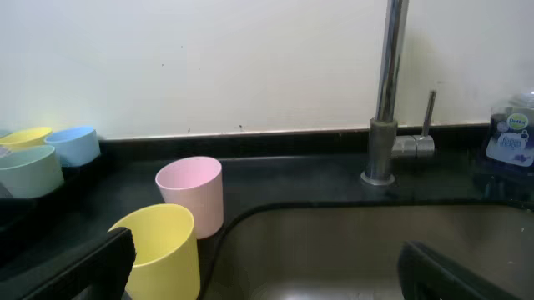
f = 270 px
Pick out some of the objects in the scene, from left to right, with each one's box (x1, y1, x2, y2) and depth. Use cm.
1. yellow cup: [0, 127, 52, 151], 48.2 cm
2. light green cup: [0, 146, 64, 198], 38.5 cm
3. black tray: [0, 155, 109, 266], 35.1 cm
4. light blue cup: [44, 127, 100, 167], 46.0 cm
5. yellow cup: [109, 204, 200, 300], 20.5 cm
6. pink cup: [155, 157, 224, 239], 35.4 cm
7. stainless steel sink: [203, 205, 534, 300], 33.8 cm
8. metal faucet: [361, 0, 436, 185], 39.6 cm
9. dish soap bottle: [485, 92, 534, 176], 40.6 cm

